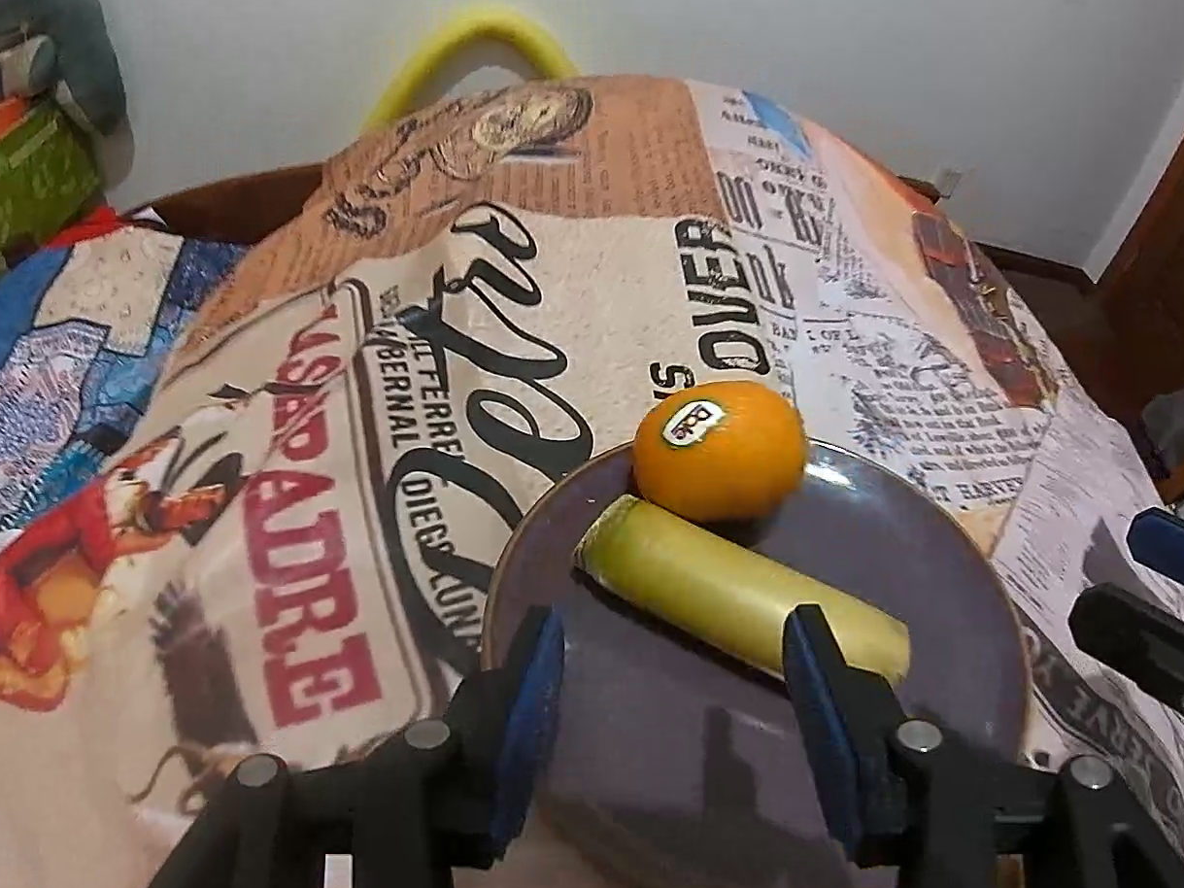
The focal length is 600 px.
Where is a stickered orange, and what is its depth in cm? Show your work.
Position in the image: (721, 451)
Edges: (632, 458), (806, 444)
Size in the image = sqrt((806 - 632)^2 + (458 - 444)^2) = 175 px
Actual size: about 6.1 cm
Distance = focal length * actual size / size in the image = 600 * 6.1 / 175 = 20.9 cm
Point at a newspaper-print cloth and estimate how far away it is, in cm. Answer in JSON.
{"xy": [516, 266], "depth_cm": 30.6}
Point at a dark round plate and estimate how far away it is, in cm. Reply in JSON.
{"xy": [677, 775], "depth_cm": 16.4}
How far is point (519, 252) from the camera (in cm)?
31.2
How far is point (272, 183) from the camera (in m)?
0.532
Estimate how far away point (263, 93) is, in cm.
84.7
